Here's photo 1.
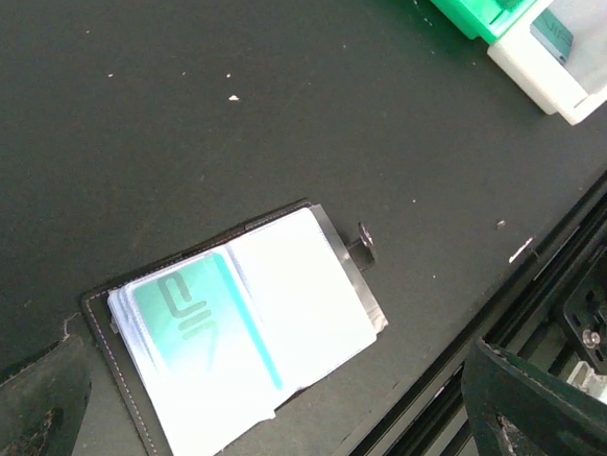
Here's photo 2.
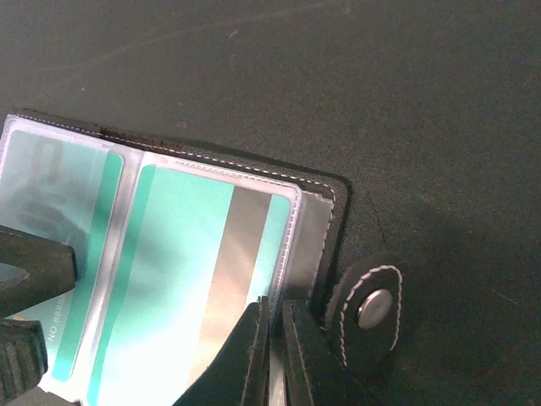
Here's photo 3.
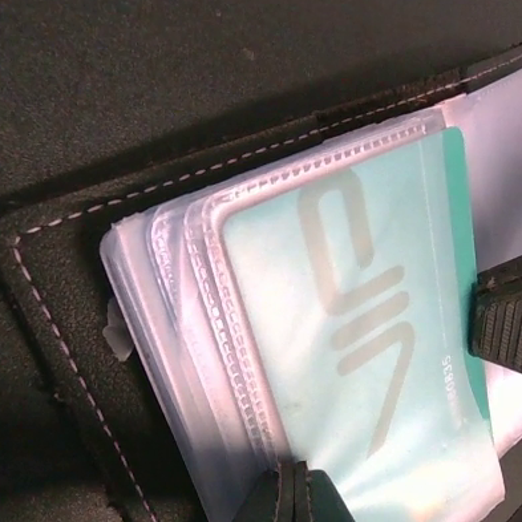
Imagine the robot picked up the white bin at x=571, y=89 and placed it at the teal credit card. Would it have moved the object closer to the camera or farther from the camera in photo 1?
closer
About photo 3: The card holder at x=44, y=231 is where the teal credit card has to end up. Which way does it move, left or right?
left
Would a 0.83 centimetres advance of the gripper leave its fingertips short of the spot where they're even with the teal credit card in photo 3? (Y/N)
Y
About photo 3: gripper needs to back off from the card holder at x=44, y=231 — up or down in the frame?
down
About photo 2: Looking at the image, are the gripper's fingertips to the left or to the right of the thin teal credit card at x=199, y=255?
right
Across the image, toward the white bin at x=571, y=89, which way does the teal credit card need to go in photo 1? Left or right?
right
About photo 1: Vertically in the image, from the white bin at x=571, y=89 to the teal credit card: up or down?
down
